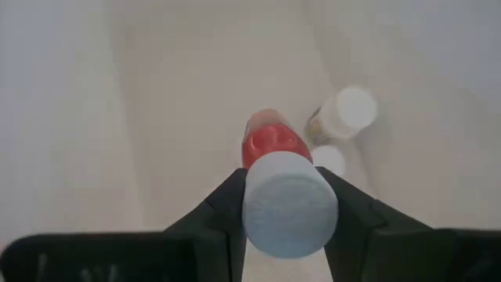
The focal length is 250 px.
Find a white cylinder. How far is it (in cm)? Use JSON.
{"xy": [290, 211], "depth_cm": 7.5}
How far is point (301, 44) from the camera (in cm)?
36.0
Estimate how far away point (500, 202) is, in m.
0.341
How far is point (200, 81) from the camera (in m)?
0.336
